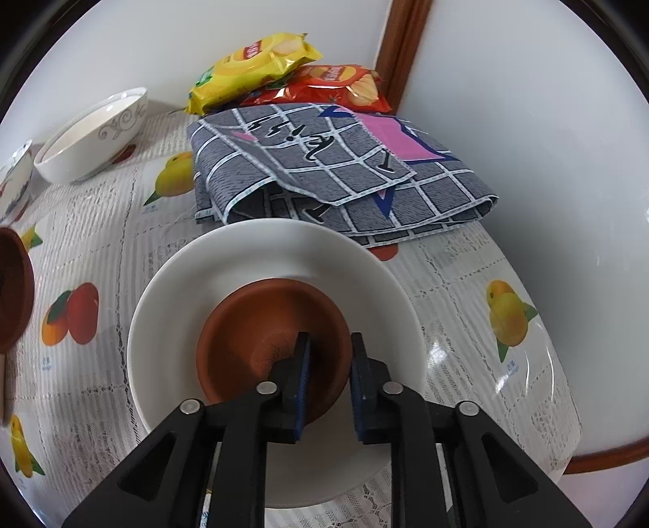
**Question:** Which is closest to the camera between the white bowl at <227, 260> and the folded checked cloth at <336, 162>?
**Answer:** the white bowl

**Question:** Tell me if point <385, 222> is beyond 0.3 meters from the camera.
**Answer:** no

**Question:** How far does the camera sit from point <279, 181> (m)?
**Answer:** 0.120 meters

